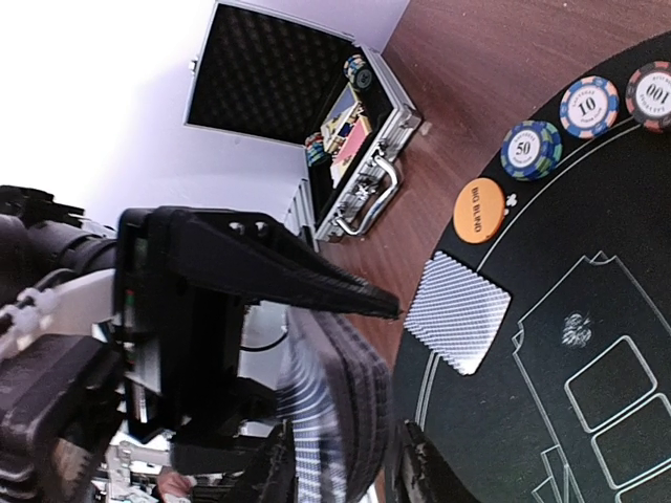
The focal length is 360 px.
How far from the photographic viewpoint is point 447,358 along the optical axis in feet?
0.809

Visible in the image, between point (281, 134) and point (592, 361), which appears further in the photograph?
point (281, 134)

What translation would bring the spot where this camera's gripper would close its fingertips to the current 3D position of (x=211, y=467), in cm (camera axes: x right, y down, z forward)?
(-5.4, 3.4, 2.7)

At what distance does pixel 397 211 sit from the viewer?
13.89 inches

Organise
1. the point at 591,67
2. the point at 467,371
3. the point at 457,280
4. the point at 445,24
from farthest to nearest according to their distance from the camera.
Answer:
the point at 445,24, the point at 457,280, the point at 467,371, the point at 591,67

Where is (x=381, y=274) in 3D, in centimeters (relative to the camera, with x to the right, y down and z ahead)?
(4.1, 2.6, 36.2)

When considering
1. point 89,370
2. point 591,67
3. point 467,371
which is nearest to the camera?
point 89,370

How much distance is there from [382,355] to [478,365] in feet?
0.409

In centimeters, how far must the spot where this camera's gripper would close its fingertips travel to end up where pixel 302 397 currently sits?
2.7

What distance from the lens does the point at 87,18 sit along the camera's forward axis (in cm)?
35.6

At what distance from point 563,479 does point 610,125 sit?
0.197 meters

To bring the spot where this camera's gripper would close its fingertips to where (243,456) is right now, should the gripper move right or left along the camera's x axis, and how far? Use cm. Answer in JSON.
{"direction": "left", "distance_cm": 4.0}

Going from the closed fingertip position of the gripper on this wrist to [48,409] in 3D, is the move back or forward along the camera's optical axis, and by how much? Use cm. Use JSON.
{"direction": "back", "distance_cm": 3.9}

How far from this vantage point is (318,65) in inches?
18.74

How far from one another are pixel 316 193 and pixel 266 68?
19.9cm

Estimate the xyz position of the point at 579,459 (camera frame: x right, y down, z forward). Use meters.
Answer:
(0.127, 0.112, 0.137)

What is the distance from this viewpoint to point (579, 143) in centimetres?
17.4

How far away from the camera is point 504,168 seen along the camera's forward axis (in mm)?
219

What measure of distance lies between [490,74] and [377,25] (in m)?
0.266

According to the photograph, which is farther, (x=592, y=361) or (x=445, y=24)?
(x=445, y=24)

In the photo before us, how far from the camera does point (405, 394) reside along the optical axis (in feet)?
0.934

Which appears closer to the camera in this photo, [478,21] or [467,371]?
[467,371]

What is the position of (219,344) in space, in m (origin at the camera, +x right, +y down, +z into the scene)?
(-0.057, 0.045, 0.157)

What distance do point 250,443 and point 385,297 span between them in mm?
82

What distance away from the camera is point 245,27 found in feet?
1.318

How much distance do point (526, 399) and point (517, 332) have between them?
0.043 metres

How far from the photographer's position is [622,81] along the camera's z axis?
14.6 centimetres
